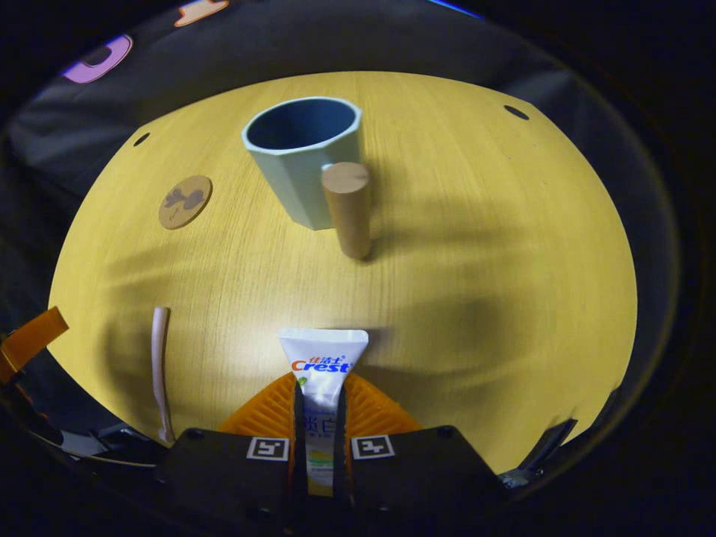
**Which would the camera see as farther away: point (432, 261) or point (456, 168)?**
Of the two, point (432, 261) and point (456, 168), the farther is point (456, 168).

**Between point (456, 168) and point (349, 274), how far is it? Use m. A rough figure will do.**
Taking depth into account, point (349, 274) and point (456, 168) are 0.17 m apart.

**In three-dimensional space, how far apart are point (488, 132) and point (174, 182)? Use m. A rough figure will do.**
The distance from point (488, 132) to point (174, 182) is 0.45 m.

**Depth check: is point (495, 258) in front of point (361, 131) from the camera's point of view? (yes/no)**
No

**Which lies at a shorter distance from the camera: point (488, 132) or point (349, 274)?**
Looking at point (488, 132) and point (349, 274), what sits nearer the lens is point (349, 274).

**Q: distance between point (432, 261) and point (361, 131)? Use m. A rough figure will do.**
The distance of point (432, 261) from point (361, 131) is about 0.12 m.

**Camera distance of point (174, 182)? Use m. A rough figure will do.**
The depth of point (174, 182) is 0.24 m.

